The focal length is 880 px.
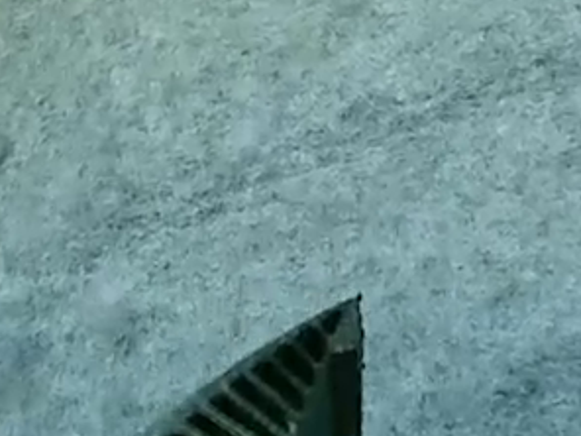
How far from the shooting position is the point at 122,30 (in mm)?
272

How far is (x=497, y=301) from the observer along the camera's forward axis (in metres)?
0.198

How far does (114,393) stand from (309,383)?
131 mm

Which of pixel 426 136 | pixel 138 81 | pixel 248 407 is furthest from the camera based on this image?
pixel 138 81

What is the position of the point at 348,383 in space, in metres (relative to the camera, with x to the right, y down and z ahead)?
(0.008, 0.023, 0.121)

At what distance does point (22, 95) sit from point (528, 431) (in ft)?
0.592

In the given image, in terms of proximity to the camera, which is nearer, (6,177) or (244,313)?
(244,313)

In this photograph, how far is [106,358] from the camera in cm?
23.9

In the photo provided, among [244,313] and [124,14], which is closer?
[244,313]

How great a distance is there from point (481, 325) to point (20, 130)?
0.501 feet

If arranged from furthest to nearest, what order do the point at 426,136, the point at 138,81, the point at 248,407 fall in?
the point at 138,81 → the point at 426,136 → the point at 248,407

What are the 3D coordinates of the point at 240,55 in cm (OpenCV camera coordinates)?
(-1.4, -4.6, 25.4)

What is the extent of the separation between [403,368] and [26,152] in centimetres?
13.4

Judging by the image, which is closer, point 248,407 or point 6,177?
point 248,407

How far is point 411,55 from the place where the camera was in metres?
0.232

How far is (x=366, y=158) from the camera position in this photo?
0.227 meters

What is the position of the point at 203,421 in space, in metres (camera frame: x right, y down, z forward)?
(-0.010, 0.023, 0.104)

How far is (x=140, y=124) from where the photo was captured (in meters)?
0.259

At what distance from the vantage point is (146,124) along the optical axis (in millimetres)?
258

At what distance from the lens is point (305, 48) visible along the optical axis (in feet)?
0.811

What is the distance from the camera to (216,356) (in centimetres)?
22.5

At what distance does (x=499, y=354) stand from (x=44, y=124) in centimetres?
15.3
